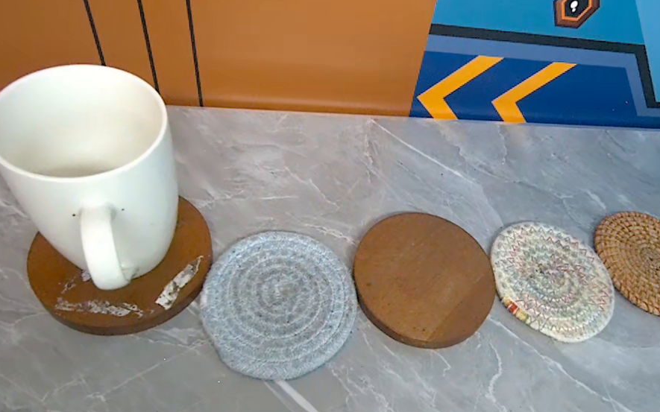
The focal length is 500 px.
Operator: Now find how far pixel column 379, row 42 is from pixel column 573, row 167. (Unit: cm)
Robot: 22.2 cm.
Operator: How far into the scene is pixel column 99, row 56, counting from the camera? (Unit: cm)
Robot: 46.6 cm.
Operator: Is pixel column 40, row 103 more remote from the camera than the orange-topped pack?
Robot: Orange-topped pack not visible.
Operator: Is pixel column 481, row 65 in front of the cream spiral, as seen from the camera?
Robot: No.
Operator: What's the distance to the tan rattan coaster from the camera position? (Unit: cm)
Robot: 40.1 cm.
Operator: I need to know: is pixel column 353, row 94 nearer the camera than the grey spiral is?
Robot: No.
Operator: Report the depth value at the bare brown disc at column 423, row 279. (Unit: cm)
Robot: 36.4 cm.
